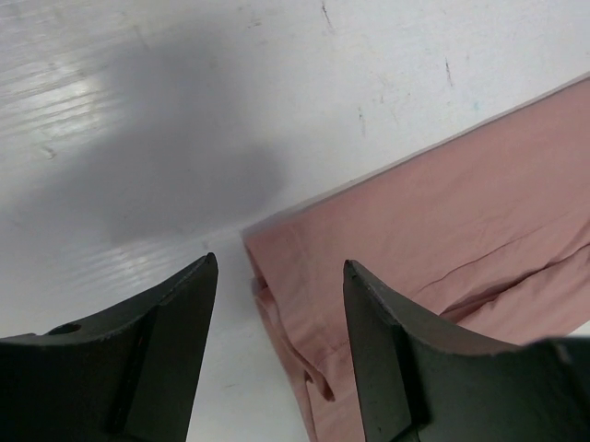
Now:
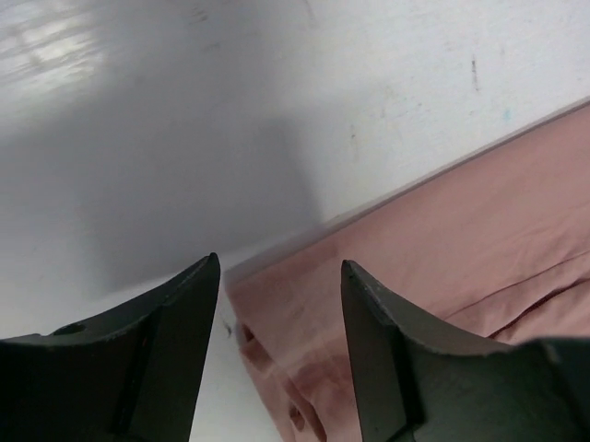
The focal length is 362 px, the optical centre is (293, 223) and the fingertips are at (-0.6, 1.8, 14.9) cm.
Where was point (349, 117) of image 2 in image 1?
[357, 101]
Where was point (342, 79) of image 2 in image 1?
[352, 71]
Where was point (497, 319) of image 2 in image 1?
[456, 291]
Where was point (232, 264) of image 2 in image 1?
[248, 225]
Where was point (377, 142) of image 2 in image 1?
[378, 122]
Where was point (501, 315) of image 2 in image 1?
[459, 288]
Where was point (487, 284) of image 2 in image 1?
[450, 261]
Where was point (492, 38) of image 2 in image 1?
[459, 46]
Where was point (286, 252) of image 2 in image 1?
[296, 214]
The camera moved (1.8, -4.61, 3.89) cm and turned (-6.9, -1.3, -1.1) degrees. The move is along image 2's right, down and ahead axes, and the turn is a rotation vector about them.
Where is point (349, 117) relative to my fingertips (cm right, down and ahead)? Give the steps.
In image 1: (357, 101)
Lens distortion: small
With the camera's turn undone = (357, 101) rotated by (6.9, 1.3, 1.1) degrees = (372, 51)
Parallax in y = 51 − 117 = -66 px
Pixels from centre = 51 − 223 = -172 px
Depth = (focal length × move down − pixels from centre × move ahead) / parallax = (362 × (-4.61) − (-172) × 3.89) / (-66) = (-1668.82 − (-669.08)) / (-66) = -999.74 / (-66) = 15.1 cm
Right of the camera = (x − centre x) × depth / focal length = (349 − 293) × 15.1 / 362 = 2.3 cm
Down from the camera = (y − centre y) × depth / focal length = (117 − 223) × 15.1 / 362 = -4.4 cm
From the fingertips = (right, down, depth) − fingertips = (2.3, -4.4, 15.1) − (-0.6, 1.8, 14.9) = (2.9, -6.2, 0.2) cm
Between the fingers? no
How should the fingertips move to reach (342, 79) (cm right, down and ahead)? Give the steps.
In image 1: (352, 71)
Lens distortion: small
With the camera's turn undone = (352, 71) rotated by (6.9, 1.3, 1.1) degrees = (368, 17)
Parallax in y = 17 − 79 = -62 px
Pixels from centre = 17 − 223 = -206 px
Depth = (focal length × move down − pixels from centre × move ahead) / parallax = (362 × (-4.61) − (-206) × 3.89) / (-62) = (-1668.82 − (-801.34)) / (-62) = -867.48 / (-62) = 14.0 cm
Right of the camera = (x − centre x) × depth / focal length = (342 − 293) × 14.0 / 362 = 1.9 cm
Down from the camera = (y − centre y) × depth / focal length = (79 − 223) × 14.0 / 362 = -5.6 cm
From the fingertips = (right, down, depth) − fingertips = (1.9, -5.6, 14.0) − (-0.6, 1.8, 14.9) = (2.5, -7.4, -0.9) cm
Between the fingers? no
